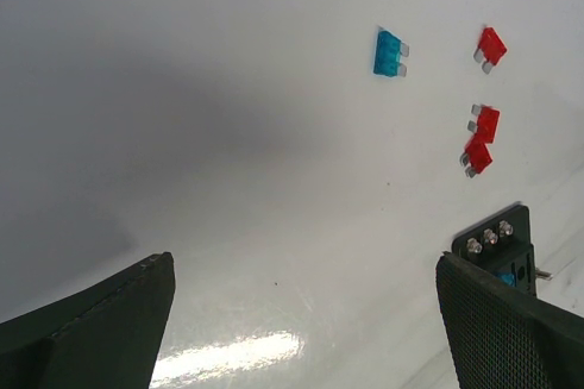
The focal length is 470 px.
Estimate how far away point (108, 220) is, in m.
0.153
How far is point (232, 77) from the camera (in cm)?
17.2
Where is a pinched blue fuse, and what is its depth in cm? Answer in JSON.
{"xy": [388, 64], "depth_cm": 21.2}
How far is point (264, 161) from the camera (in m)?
0.184
